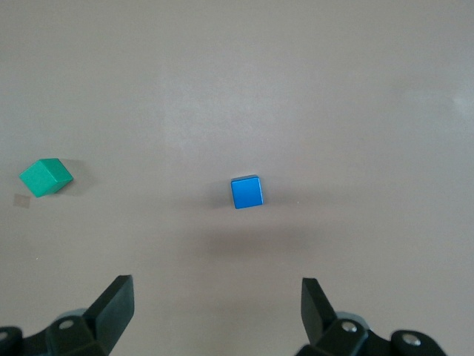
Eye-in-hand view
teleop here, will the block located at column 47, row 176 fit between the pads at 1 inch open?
no
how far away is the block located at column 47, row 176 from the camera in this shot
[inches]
Estimated at 19.3 inches.
